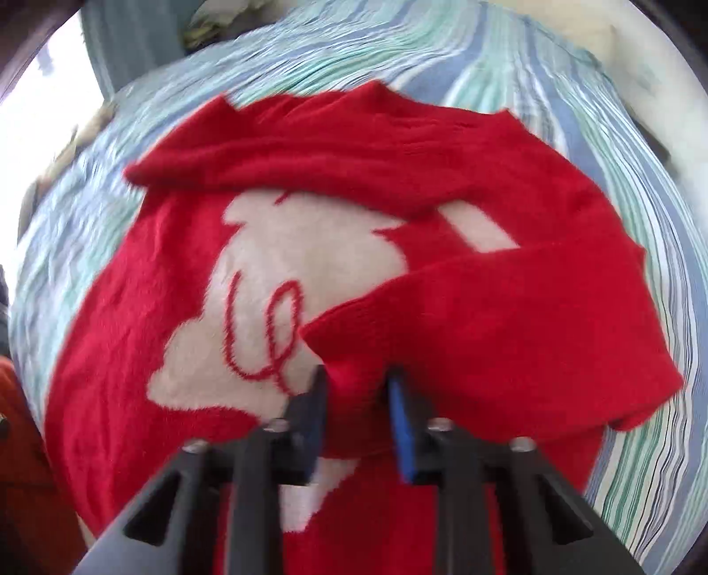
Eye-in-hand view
From the look of it, the sleeve cuff at (354, 345) is eleven centimetres from the camera.
Point (538, 381) lies at roughly eleven centimetres from the camera.
A straight line from the sleeve cuff at (354, 345) to point (220, 334) would be seven centimetres long.
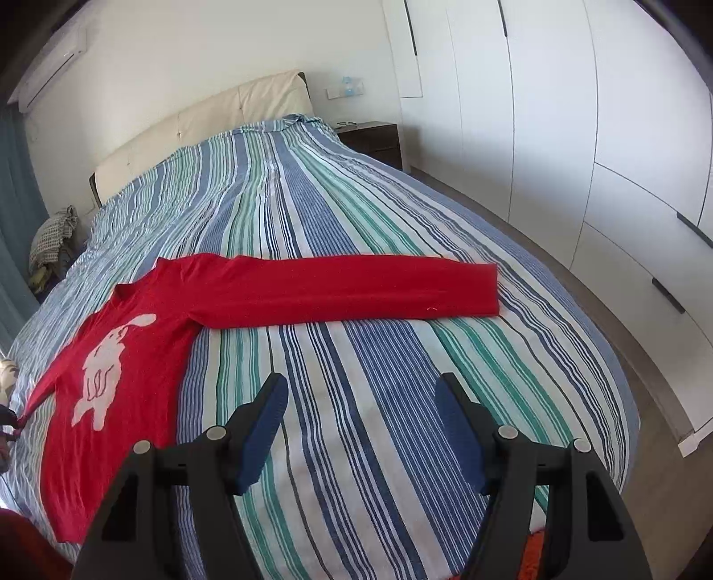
From the look of it, the nightstand at (374, 138) is one hundred thirty-eight centimetres from the camera.
Point (374, 123) lies at roughly one hundred forty-four centimetres from the camera.
A straight line from the nightstand at (374, 138) to point (590, 290) would be one hundred thirty-four centimetres long.
